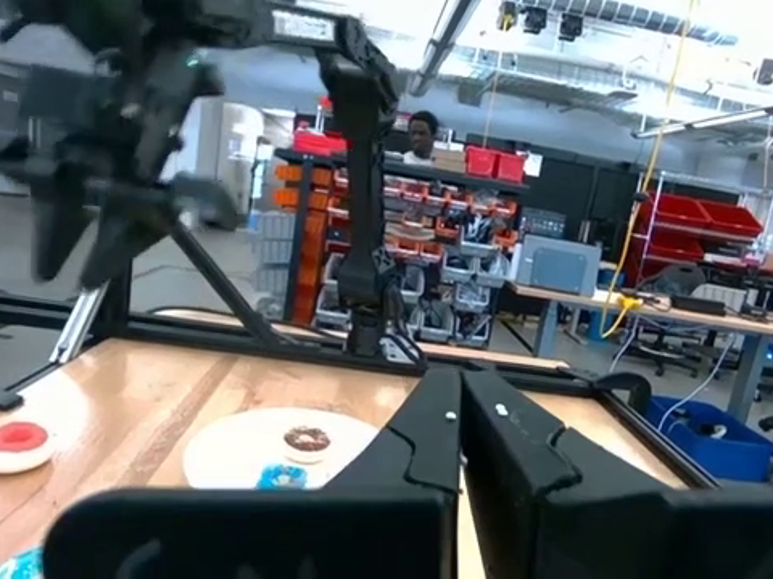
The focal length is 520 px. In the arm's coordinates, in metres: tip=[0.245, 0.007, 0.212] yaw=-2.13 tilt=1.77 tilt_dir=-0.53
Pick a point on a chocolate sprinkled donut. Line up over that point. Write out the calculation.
Chocolate sprinkled donut: pixel (305, 439)
Going straight down, the gripper lands: below the image
Offset right in the image ≈ -0.081 m
Offset up in the image ≈ 0.363 m
Image right, in the arm's axes = (cos(yaw), sin(yaw)) = (cos(-2.13), sin(-2.13)) = (-0.531, -0.848)
Image up, in the arm's axes = (-sin(yaw), cos(yaw)) = (0.848, -0.531)
Move = offset right × image right + offset up × image up = -0.081 × (-0.531, -0.848) + 0.363 × (0.848, -0.531) = (0.351, -0.124) m
Goal = tip + move = (0.245, 0.007) + (0.351, -0.124) = (0.596, -0.117) m
Distance to move = √(0.351² + (-0.124)²) = 0.372 m
Lined up before the move (within 0.02 m)? 0.372 ≥ 0.02, so no
